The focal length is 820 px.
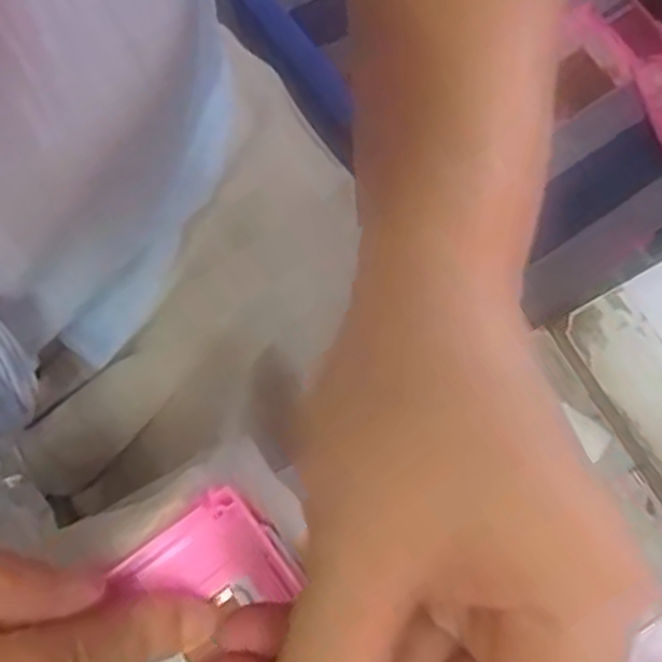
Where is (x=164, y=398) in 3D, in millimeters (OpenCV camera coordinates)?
(-72, 29, 376)

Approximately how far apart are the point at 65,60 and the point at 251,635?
0.470ft

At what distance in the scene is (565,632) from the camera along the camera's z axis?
15.6 centimetres

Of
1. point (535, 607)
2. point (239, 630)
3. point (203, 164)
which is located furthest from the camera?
point (203, 164)

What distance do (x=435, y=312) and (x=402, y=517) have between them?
0.145 ft

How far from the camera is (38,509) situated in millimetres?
266

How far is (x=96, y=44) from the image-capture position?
0.216 metres

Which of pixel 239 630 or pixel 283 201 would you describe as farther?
pixel 283 201

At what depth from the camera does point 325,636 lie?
15.9 centimetres

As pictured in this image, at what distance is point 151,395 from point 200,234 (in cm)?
7.7

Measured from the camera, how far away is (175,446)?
1.229 feet

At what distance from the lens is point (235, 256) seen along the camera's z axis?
39.7 centimetres

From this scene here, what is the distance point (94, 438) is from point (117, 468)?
1.7 centimetres

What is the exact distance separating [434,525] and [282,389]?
9.16 inches

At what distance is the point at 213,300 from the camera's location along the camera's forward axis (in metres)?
0.389

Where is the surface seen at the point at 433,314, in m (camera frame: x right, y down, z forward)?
(0.023, -0.004, 0.181)

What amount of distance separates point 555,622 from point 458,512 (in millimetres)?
28

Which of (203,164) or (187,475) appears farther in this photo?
(203,164)

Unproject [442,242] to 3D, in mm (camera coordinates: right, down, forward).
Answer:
(26, -20, 186)

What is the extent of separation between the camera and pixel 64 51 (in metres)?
0.206

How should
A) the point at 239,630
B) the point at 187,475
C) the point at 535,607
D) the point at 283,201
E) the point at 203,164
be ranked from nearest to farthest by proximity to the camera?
the point at 535,607 → the point at 239,630 → the point at 187,475 → the point at 203,164 → the point at 283,201

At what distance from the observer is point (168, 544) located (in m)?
0.250
